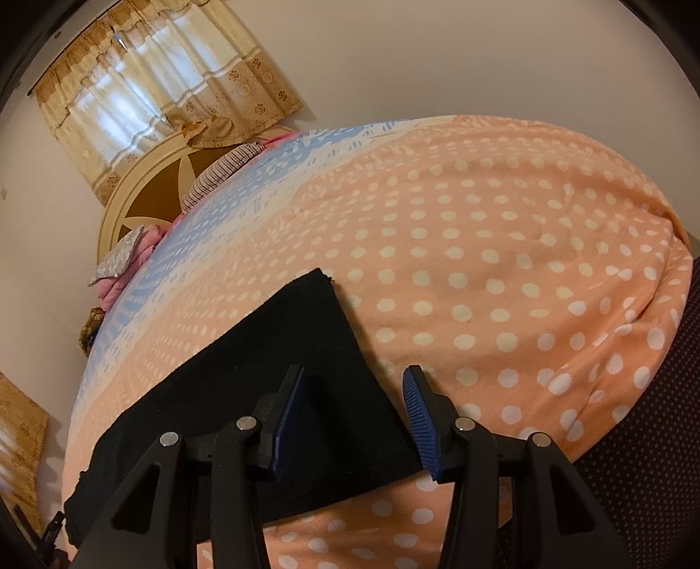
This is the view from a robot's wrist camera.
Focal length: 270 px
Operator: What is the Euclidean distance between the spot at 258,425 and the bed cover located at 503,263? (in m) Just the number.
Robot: 0.140
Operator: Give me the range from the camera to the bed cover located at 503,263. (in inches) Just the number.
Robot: 5.1
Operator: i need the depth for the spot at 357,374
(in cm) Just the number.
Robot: 13.3
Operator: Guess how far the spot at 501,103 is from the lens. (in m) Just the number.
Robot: 0.744
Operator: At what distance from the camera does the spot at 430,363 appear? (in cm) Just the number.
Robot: 12.1
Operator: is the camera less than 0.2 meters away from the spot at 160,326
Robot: no
